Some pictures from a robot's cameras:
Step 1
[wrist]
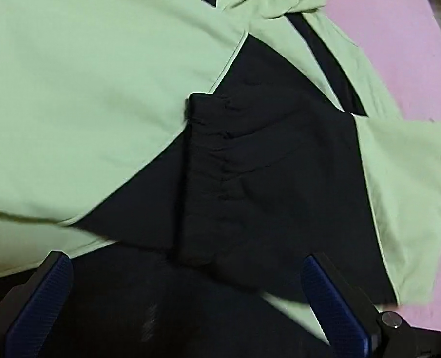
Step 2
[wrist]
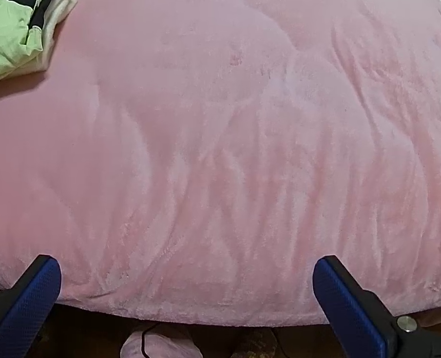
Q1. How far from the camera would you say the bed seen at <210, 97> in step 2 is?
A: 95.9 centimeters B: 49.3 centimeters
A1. B

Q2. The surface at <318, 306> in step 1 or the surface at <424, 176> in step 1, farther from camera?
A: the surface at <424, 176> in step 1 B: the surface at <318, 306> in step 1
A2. A

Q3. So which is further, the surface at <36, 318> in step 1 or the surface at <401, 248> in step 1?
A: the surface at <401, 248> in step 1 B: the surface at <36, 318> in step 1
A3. A

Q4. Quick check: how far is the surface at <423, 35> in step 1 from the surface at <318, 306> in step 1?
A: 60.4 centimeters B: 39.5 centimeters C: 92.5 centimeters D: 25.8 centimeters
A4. A

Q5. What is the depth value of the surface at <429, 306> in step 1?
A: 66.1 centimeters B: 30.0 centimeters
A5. B

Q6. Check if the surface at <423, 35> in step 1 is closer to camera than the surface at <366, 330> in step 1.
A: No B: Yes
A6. A

